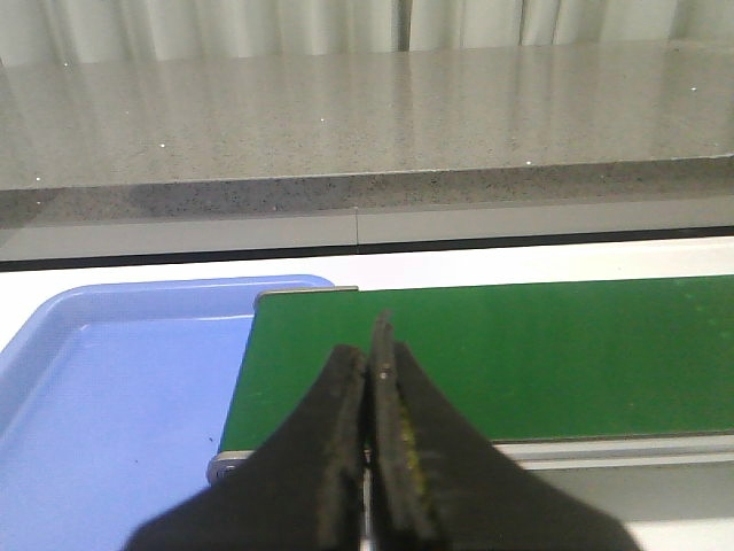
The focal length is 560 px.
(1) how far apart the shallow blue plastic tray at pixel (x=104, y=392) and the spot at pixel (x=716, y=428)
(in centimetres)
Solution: 41.6 cm.
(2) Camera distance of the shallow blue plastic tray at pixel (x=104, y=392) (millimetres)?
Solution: 442 mm.
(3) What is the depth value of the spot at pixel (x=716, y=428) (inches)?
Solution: 12.0 in.
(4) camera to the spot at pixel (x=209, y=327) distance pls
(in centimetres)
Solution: 50.7 cm.
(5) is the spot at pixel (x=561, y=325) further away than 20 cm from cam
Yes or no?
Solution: Yes.
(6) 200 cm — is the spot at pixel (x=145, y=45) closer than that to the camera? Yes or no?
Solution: Yes.
